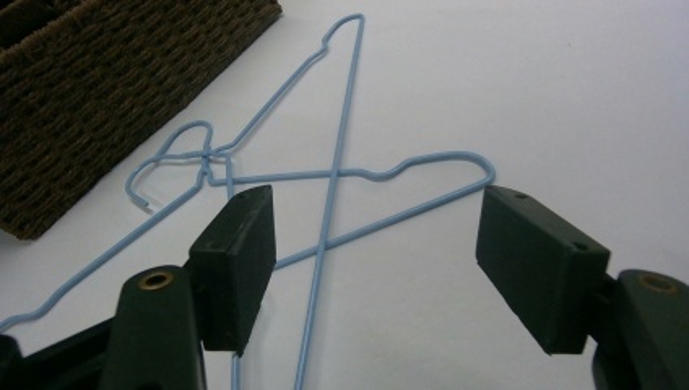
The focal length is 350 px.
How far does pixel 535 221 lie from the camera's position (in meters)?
0.078

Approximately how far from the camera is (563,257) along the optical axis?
0.069 m

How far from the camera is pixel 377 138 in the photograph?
0.881 ft

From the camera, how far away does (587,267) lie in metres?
0.068

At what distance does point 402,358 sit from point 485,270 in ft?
0.311

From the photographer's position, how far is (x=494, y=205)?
0.304 ft

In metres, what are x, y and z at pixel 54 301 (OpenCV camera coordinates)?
(-0.215, 0.080, 0.261)

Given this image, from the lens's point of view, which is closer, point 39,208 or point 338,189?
point 338,189

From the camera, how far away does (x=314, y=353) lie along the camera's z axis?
18.6 centimetres

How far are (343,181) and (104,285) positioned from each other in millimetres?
192

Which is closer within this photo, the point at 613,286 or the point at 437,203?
the point at 613,286

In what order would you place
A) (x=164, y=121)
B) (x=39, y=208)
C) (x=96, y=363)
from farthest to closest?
(x=164, y=121), (x=39, y=208), (x=96, y=363)

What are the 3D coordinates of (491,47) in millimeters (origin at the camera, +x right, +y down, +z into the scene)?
(124, -123, 296)

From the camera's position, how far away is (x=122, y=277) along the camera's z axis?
0.847 feet

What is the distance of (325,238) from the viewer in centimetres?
22.7

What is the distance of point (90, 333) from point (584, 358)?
0.180m

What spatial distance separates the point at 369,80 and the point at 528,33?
0.452 ft

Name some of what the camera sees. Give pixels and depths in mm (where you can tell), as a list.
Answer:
- basket [99,73]: 314 mm
- crossed hangers [330,173]
